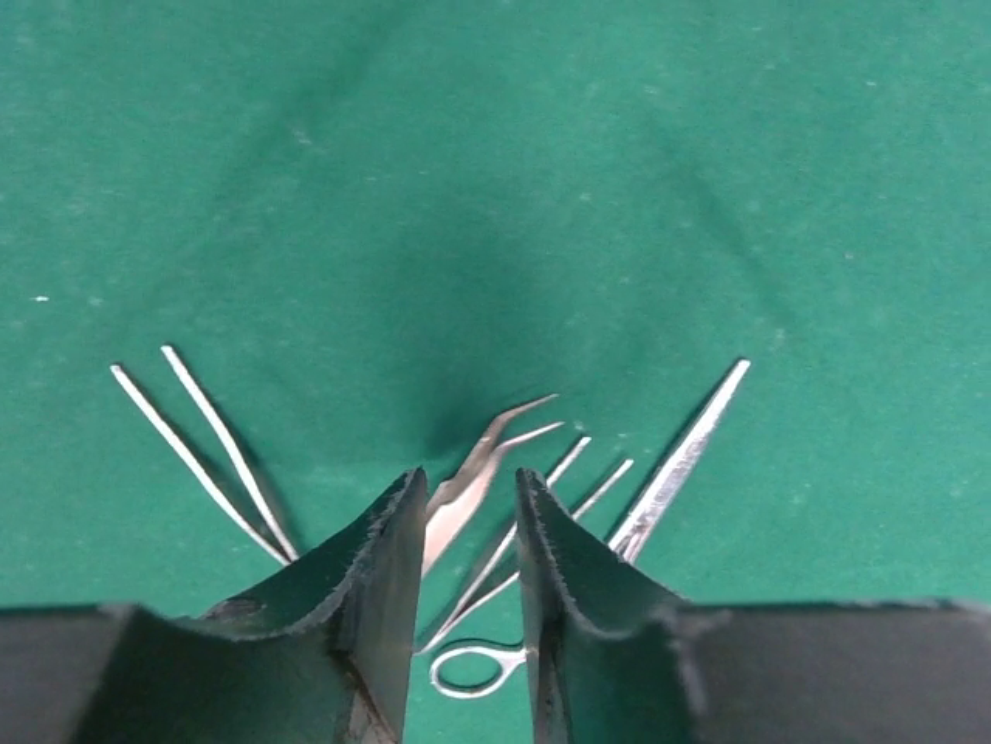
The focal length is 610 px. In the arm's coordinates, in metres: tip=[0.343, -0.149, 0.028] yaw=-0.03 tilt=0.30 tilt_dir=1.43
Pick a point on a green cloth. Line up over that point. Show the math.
Green cloth: at (400, 217)
Where the gripper would land: (472, 448)
Gap right in the image ≈ -0.014 m
Gap up in the image ≈ 0.061 m
Image right, in the arm's axes = (cos(yaw), sin(yaw)) = (cos(-0.03), sin(-0.03)) = (1.000, -0.030)
Image up, in the arm's axes = (-sin(yaw), cos(yaw)) = (0.030, 1.000)
Move = gap right × image right + gap up × image up = -0.014 × (1.000, -0.030) + 0.061 × (0.030, 1.000) = (-0.012, 0.061) m
Target = tip + move = (0.343, -0.149) + (-0.012, 0.061) = (0.331, -0.088) m
Distance to move = √((-0.012)² + 0.061²) = 0.062 m
Lined up already (within 0.02 m)? 0.062 ≥ 0.02, so no
